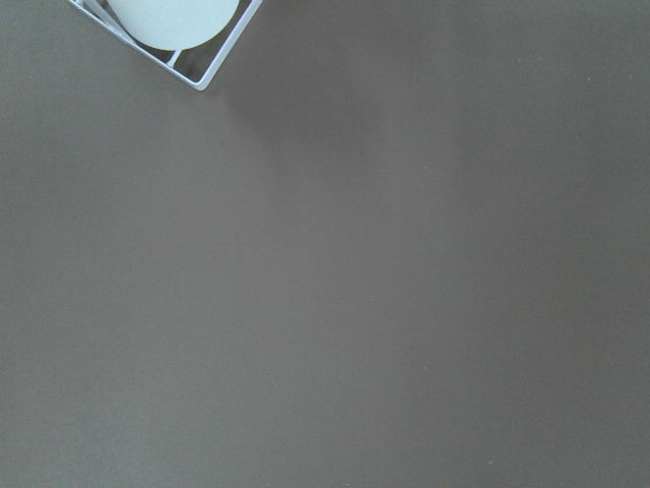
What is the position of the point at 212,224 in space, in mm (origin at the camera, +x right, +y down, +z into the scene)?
(-86, -17, 360)

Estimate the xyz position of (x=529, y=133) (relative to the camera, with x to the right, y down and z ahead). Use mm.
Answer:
(156, -86, 361)

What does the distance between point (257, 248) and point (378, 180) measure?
106 mm

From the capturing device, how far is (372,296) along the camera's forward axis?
0.363 meters

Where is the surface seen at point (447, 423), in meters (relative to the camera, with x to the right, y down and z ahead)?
(0.094, 0.137, 0.366)

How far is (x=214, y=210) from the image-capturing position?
360mm

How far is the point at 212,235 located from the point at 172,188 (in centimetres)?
4.7

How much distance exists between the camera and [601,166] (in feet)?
1.190

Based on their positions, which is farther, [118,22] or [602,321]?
[602,321]

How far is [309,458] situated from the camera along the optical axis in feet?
1.196

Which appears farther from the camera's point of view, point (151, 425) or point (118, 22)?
point (151, 425)

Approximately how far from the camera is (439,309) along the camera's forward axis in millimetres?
364

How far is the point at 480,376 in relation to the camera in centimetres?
36.5

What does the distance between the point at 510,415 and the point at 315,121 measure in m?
0.272

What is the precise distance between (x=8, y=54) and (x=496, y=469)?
490mm

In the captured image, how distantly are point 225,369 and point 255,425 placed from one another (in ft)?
0.160

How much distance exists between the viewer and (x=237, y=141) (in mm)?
359

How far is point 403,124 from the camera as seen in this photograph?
360mm

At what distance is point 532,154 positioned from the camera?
1.187 ft

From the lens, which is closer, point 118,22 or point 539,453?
point 118,22

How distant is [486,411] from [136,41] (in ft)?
1.266
